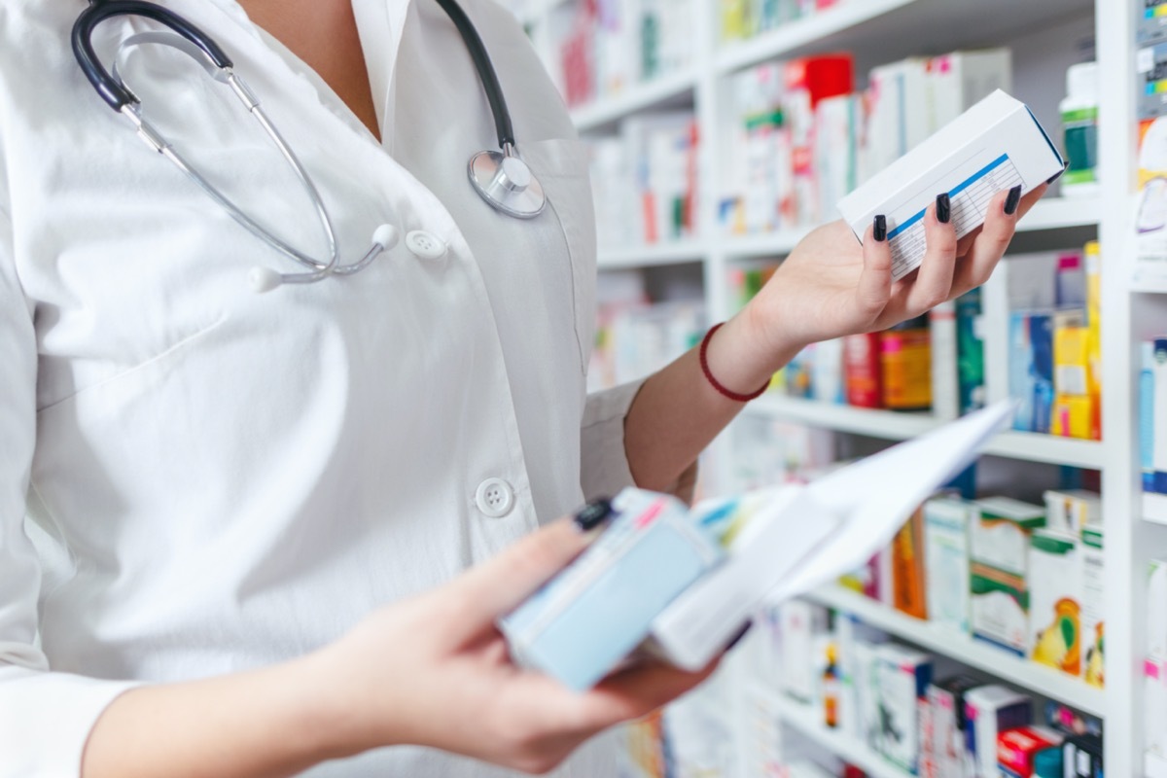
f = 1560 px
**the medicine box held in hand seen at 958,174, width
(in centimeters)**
About 5.8 cm.

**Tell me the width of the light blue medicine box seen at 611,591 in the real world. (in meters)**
About 0.044 m.

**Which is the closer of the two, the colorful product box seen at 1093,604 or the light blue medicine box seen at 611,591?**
The light blue medicine box.

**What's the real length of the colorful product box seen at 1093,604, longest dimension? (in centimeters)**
About 11.4 cm.

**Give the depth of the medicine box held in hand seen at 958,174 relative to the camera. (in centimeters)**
About 90.5 cm.

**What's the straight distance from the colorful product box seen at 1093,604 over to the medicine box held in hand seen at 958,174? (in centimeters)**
About 36.6 cm.

